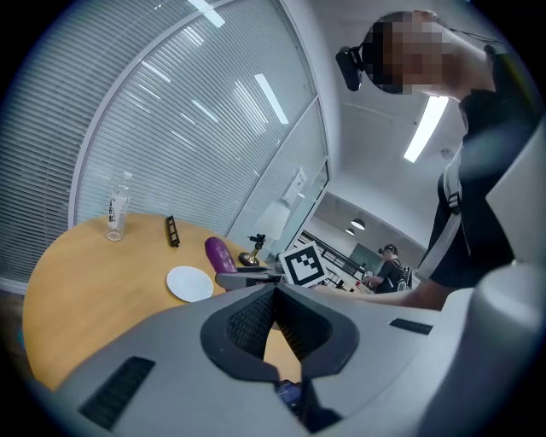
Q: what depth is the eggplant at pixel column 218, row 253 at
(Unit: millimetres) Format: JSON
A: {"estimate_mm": 235}
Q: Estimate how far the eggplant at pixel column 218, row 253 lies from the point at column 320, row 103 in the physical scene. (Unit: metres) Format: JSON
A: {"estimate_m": 1.707}
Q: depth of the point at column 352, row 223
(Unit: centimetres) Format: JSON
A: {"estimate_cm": 370.6}
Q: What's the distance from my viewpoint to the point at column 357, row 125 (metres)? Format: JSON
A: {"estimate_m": 1.667}
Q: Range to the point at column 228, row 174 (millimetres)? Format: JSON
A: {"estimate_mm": 842}
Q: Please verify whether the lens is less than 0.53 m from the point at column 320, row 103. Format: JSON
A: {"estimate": false}
